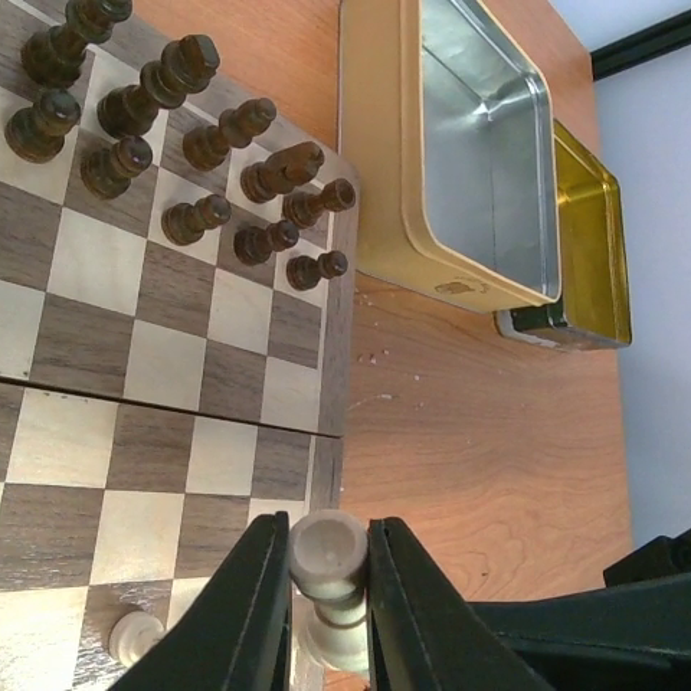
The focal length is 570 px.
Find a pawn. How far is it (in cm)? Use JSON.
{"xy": [107, 172], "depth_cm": 18.1}
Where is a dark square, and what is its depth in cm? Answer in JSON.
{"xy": [43, 543], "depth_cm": 16.7}
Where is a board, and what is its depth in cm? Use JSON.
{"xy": [7, 274], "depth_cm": 16.7}
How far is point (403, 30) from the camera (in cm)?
30.4
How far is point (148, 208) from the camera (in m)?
0.205
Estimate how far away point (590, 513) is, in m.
0.563
